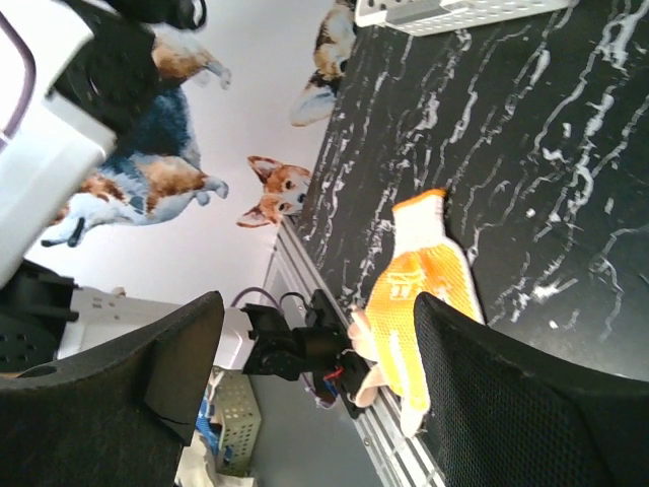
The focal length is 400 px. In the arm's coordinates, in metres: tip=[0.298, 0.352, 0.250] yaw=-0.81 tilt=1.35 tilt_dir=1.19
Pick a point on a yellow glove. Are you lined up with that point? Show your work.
Yellow glove: at (429, 263)
Spot straight below the gripper: (633, 318)
Error right in the image: about -0.172 m
Error up in the image: about 0.066 m
Image right, in the arm's axes = (cos(yaw), sin(yaw)) = (cos(-0.81), sin(-0.81)) = (0.689, -0.724)
Image up, in the arm's axes = (-sin(yaw), cos(yaw)) = (0.724, 0.689)
Move = error right * image right + error up * image up = -0.172 * (0.689, -0.724) + 0.066 * (0.724, 0.689) = (-0.071, 0.170) m
Target = tip + move = (0.298, 0.352) + (-0.071, 0.170) = (0.227, 0.522) m
Distance to move = sqrt((-0.071)^2 + 0.170^2) = 0.184 m
Lined up (within 0.02 m)? 0.184 >= 0.02, so no
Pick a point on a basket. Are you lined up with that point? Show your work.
Basket: at (416, 17)
Spot straight below the gripper: (633, 318)
Error right in the image: about -0.087 m
Error up in the image: about 0.265 m
Image right, in the arm's axes = (cos(yaw), sin(yaw)) = (cos(-0.81), sin(-0.81)) = (0.689, -0.724)
Image up, in the arm's axes = (-sin(yaw), cos(yaw)) = (0.724, 0.689)
Move = error right * image right + error up * image up = -0.087 * (0.689, -0.724) + 0.265 * (0.724, 0.689) = (0.132, 0.246) m
Target = tip + move = (0.298, 0.352) + (0.132, 0.246) = (0.430, 0.598) m
Distance to move = sqrt(0.132^2 + 0.246^2) = 0.279 m
Lined up (within 0.02 m)? 0.279 >= 0.02, so no
